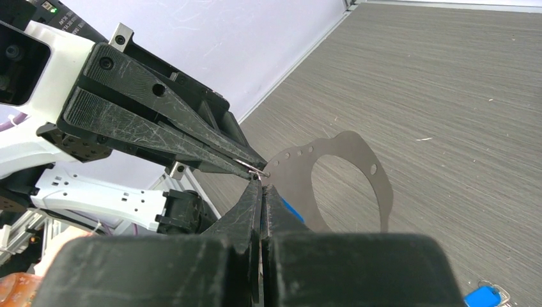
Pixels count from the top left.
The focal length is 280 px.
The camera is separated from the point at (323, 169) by 55.8 centimeters.
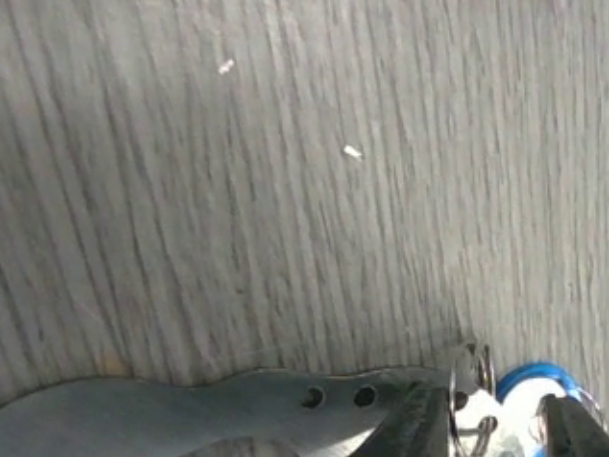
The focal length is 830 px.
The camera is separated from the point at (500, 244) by 15.2 centimeters.
